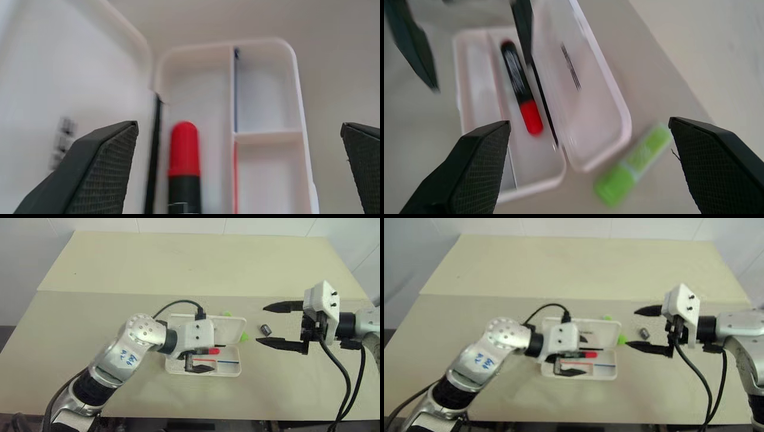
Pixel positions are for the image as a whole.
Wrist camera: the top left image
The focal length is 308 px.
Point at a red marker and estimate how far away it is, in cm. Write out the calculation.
Location: (182, 192)
Endpoints: (168, 207), (201, 207)
Span in the image = 201 − 168 = 33 px
True span ≈ 1.6 cm
Depth = focal length × true span / span in the image = 308 × 1.6 / 33 = 14.9 cm
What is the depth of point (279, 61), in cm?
18.1
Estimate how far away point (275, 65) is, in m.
0.182
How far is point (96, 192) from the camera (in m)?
0.067
